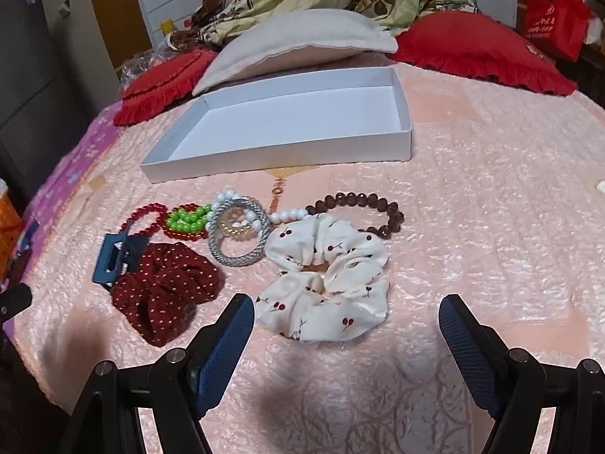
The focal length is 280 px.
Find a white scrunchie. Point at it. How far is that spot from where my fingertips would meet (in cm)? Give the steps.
Where the fingertips would meet: at (344, 301), depth ≈ 12.9 cm
White scrunchie: at (303, 306), depth ≈ 14.2 cm
Ahead = object depth - fingertip depth = 14.2 - 12.9 = 1.3 cm
Right of the fingertips ≈ -2.2 cm
Down from the fingertips ≈ 0.7 cm
Total distance = √(ahead² + right² + down²) = √(1.3² + (-2.2)² + 0.7²) = 2.6 cm
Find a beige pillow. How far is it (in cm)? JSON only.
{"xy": [298, 39], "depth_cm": 42.7}
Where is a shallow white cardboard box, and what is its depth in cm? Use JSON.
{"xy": [340, 114], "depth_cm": 34.1}
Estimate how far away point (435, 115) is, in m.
0.320
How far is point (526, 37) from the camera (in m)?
0.801
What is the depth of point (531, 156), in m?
0.252
